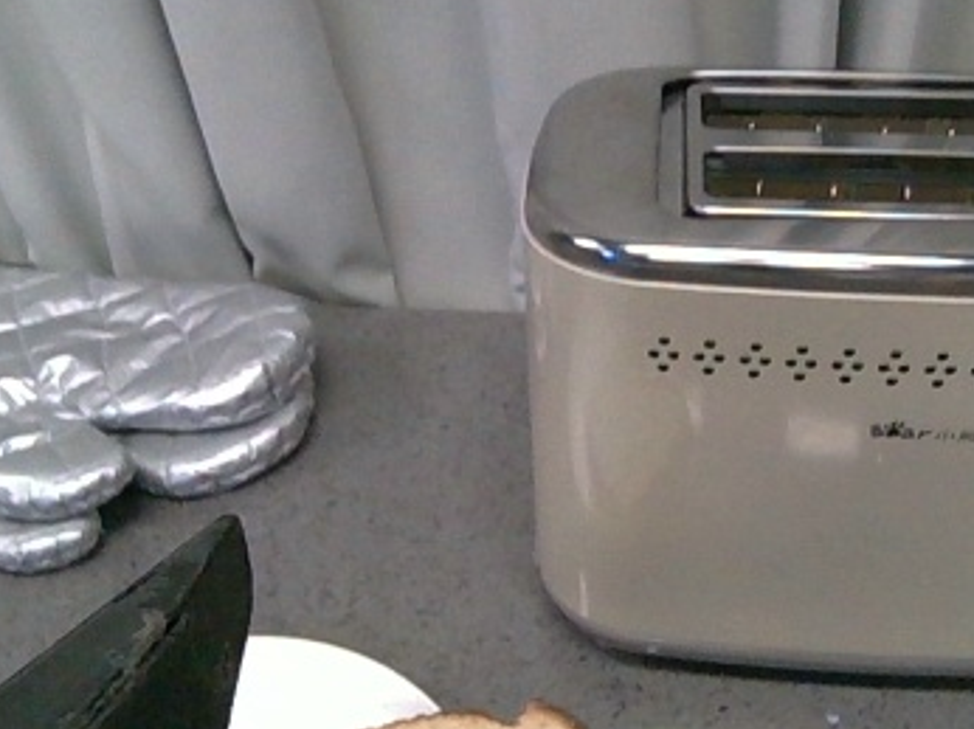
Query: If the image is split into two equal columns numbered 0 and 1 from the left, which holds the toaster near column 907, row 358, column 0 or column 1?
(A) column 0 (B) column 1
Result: (B) column 1
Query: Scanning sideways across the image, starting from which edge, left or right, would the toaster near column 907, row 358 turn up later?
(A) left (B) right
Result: (A) left
